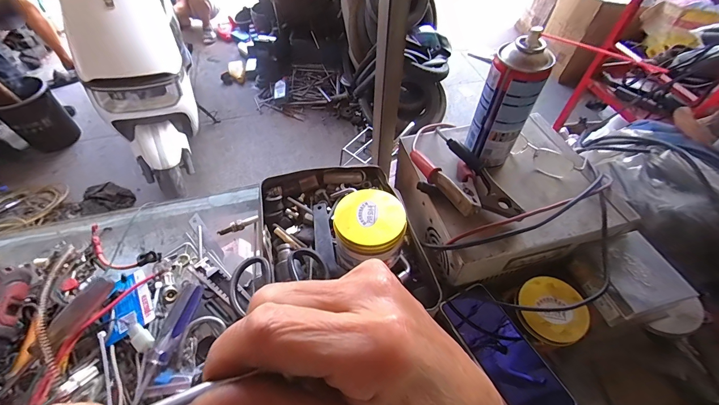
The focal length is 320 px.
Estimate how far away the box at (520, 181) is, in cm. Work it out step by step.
Edges: (400, 143), (637, 219)
Real size ≈ 37.8 cm
Size in the image = √((637 - 400)² + (219 - 143)²) = 249 px
Depth = focal length × real size / size in the image = 320 × 37.8 / 249 = 48.6 cm
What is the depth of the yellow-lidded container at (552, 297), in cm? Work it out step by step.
Edges: (517, 312), (589, 312)
Real size ≈ 8.9 cm
Size in the image = 589 - 517 = 72 px
Depth = focal length × real size / size in the image = 320 × 8.9 / 72 = 39.6 cm
